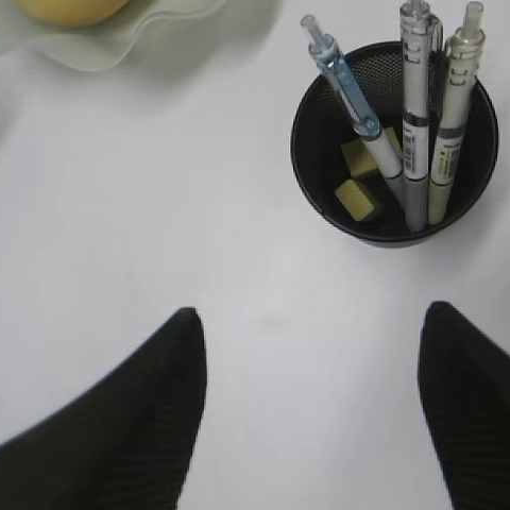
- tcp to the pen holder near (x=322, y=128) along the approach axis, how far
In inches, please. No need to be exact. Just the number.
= 6
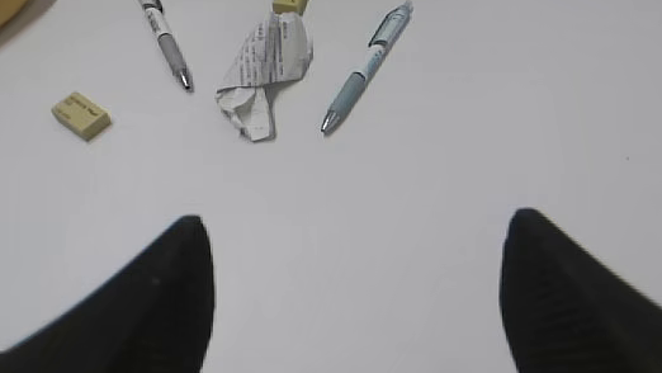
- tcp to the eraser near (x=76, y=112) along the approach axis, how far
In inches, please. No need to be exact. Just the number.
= 11
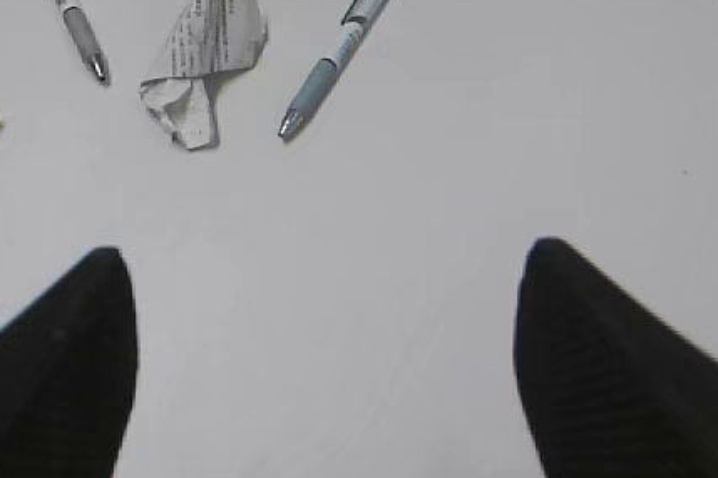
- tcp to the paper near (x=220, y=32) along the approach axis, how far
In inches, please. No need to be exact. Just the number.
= 12
